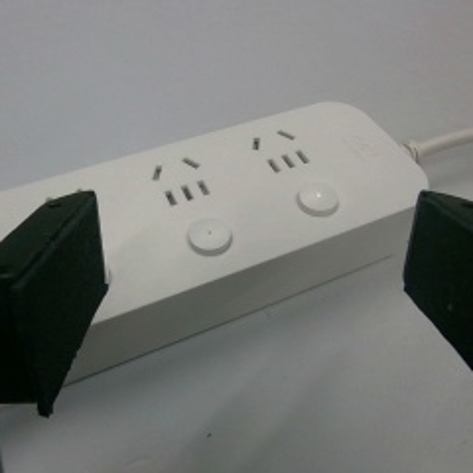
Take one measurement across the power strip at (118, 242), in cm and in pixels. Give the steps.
Real size ≈ 7.2 cm
Edge pixels: (97, 167), (149, 349)
Size in the image = √((149 − 97)² + (349 − 167)²) = 189 px
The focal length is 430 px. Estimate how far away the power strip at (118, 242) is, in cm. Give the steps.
Distance from the camera = focal length × real size / size in the image = 430 × 7.2 / 189 = 16.4 cm
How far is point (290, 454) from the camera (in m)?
0.132
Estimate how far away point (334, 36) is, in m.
0.290
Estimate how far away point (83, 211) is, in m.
0.096
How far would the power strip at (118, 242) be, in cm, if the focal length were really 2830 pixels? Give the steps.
Distance from the camera = focal length × real size / size in the image = 2830 × 7.2 / 189 = 107.8 cm
